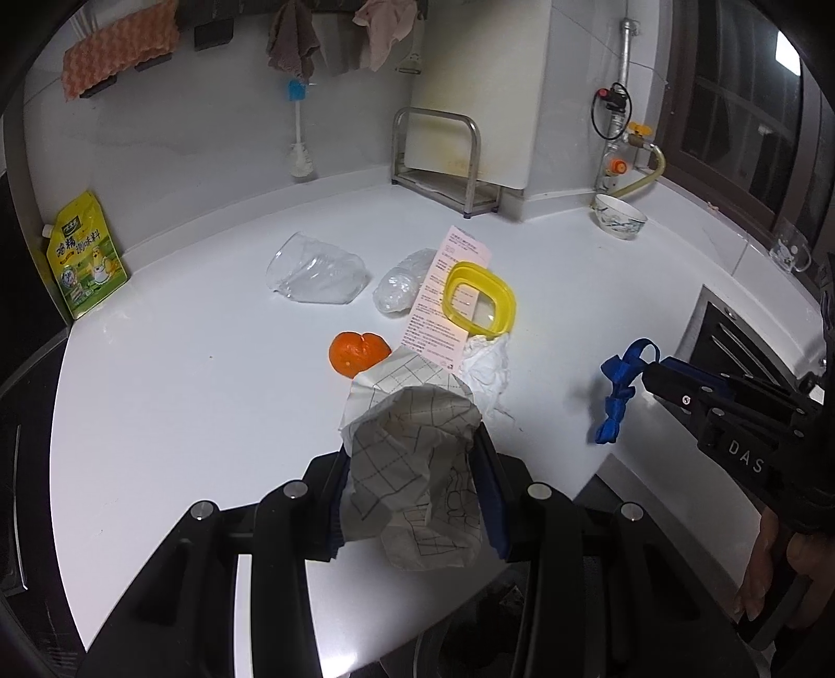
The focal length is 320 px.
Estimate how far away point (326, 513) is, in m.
0.070
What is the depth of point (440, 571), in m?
0.158
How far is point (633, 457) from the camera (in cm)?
21.2
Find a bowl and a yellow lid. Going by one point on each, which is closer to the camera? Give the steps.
Bowl: at (616, 215), depth ≈ 47.4 cm
Yellow lid: at (470, 274), depth ≈ 30.2 cm
Depths: 30.2 < 47.4
Closer to the camera: yellow lid
